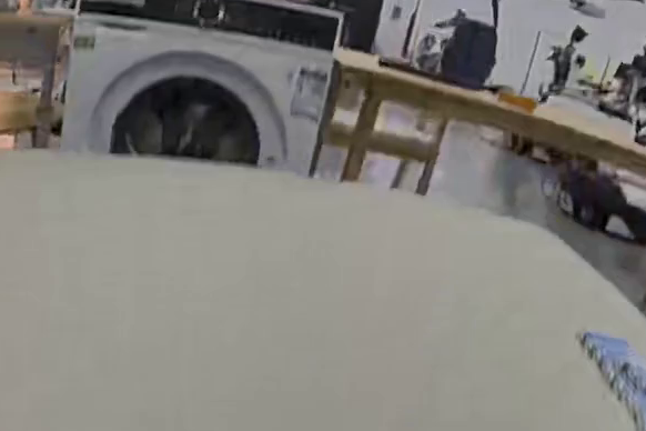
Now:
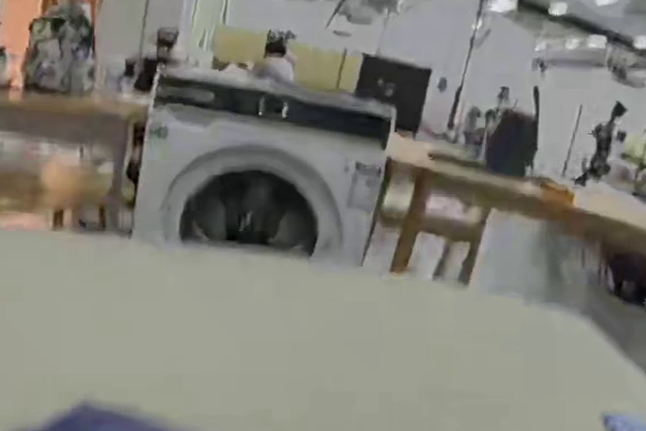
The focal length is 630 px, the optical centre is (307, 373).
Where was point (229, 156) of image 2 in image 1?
[163, 64]
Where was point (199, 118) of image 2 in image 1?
[129, 25]
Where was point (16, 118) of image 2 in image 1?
out of view
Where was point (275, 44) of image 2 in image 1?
out of view
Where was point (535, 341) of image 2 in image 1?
[500, 254]
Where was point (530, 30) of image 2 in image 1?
out of view
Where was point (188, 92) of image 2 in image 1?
out of view
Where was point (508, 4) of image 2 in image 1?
out of view
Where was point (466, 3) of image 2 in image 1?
out of view
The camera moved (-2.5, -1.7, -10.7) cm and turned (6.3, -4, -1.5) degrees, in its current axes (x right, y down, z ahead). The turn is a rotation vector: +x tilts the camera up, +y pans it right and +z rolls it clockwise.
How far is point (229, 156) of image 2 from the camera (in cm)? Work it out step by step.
In image 1: (163, 64)
Lens distortion: too large to triangulate
Depth by eye: about 146.6 cm
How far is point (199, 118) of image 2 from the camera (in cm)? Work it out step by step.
In image 1: (129, 25)
Lens distortion: too large to triangulate
Depth by eye: about 142.0 cm
